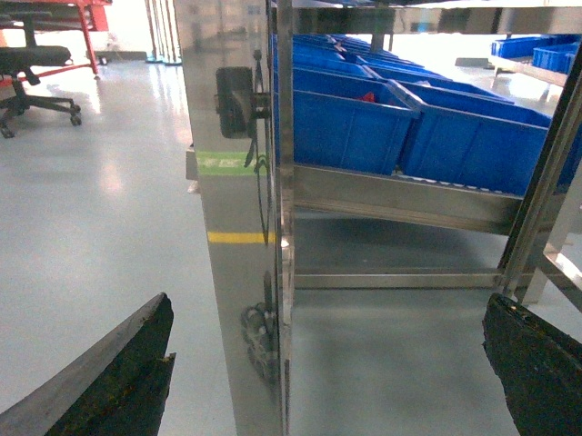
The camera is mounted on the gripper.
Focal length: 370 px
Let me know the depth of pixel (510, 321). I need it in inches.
The depth is 3.4 inches.
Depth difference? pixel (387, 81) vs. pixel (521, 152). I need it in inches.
The gap is 8.9 inches.
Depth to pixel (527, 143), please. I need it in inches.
Approximately 33.3 inches.
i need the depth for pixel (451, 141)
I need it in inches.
It's about 33.3 inches away.
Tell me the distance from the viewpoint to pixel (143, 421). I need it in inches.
Maybe 3.1 inches.
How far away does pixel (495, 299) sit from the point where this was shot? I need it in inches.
Roughly 3.7 inches from the viewpoint.
